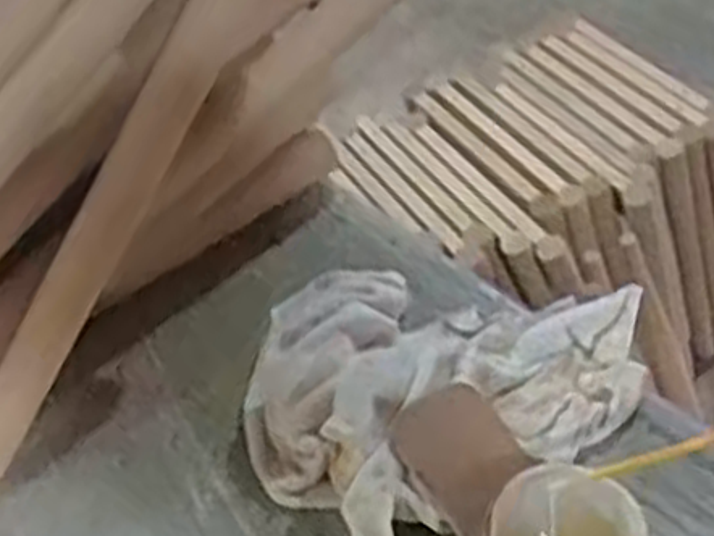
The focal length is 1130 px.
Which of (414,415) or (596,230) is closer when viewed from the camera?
(414,415)

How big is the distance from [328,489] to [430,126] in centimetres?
97.0

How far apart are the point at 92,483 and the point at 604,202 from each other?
3.008 ft

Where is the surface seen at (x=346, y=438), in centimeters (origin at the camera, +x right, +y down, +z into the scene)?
(-0.6, 9.7, 64.4)

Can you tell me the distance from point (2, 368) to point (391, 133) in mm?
981

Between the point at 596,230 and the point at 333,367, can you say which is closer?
the point at 333,367

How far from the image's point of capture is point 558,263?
1.427 metres

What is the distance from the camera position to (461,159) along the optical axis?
1528mm

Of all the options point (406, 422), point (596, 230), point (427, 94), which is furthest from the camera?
point (427, 94)

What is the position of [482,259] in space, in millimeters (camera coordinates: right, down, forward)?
(159, -11, 1438)

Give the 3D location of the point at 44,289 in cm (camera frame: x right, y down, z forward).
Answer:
(-19.2, 1.3, 69.7)

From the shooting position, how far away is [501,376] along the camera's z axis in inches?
26.92

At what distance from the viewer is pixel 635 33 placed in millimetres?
2542

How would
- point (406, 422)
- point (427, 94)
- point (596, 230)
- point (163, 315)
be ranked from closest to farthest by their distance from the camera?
point (406, 422) < point (163, 315) < point (596, 230) < point (427, 94)

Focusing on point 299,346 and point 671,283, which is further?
point 671,283

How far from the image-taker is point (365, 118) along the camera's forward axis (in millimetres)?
1627

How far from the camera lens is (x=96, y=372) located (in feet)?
2.487

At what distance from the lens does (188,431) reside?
0.719m

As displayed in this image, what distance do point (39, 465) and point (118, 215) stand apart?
0.163 m

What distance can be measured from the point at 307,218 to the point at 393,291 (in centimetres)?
13.6

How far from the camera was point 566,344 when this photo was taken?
698 millimetres

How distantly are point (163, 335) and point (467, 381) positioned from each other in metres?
0.225

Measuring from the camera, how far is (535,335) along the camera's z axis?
706 mm
